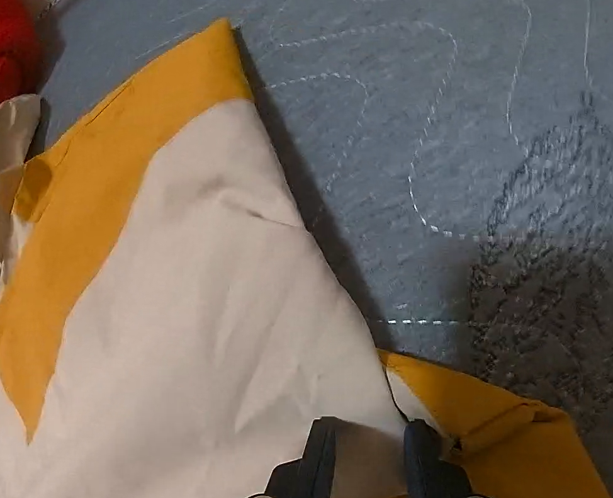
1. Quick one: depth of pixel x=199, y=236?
14.1 centimetres
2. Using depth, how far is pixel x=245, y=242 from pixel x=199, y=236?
2.1 centimetres
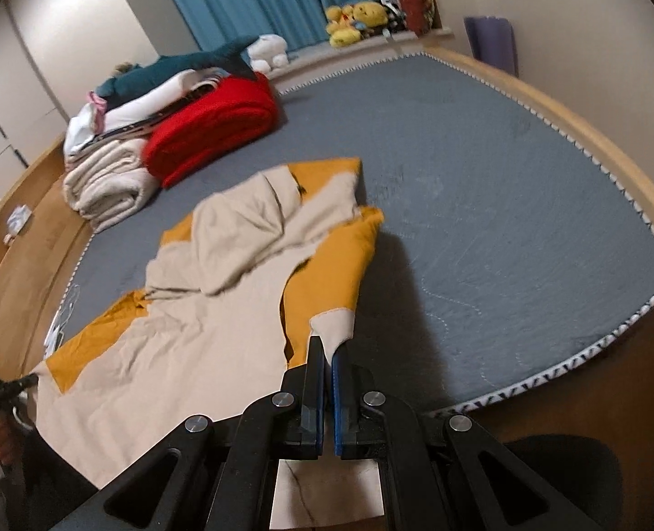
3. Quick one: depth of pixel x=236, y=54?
84.6 centimetres
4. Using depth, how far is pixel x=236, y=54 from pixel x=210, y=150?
42.4 centimetres
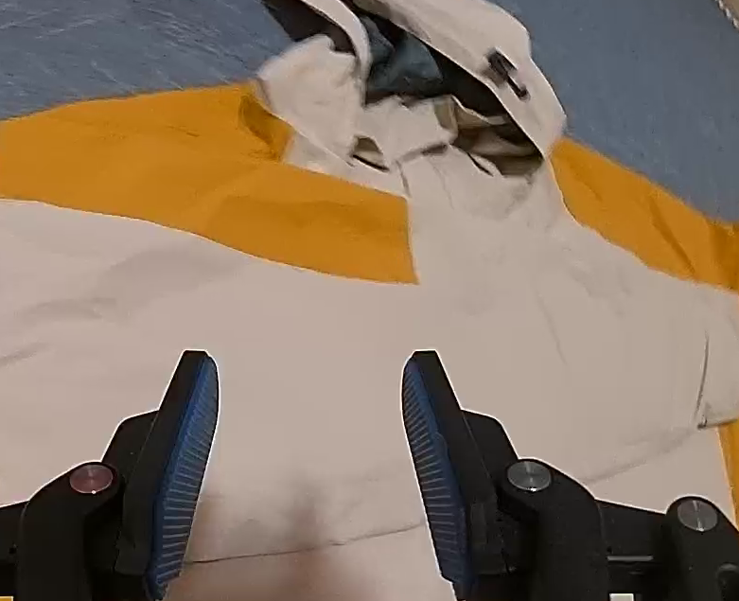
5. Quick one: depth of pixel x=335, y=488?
28.9 centimetres
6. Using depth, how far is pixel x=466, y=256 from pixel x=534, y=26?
40.4 centimetres
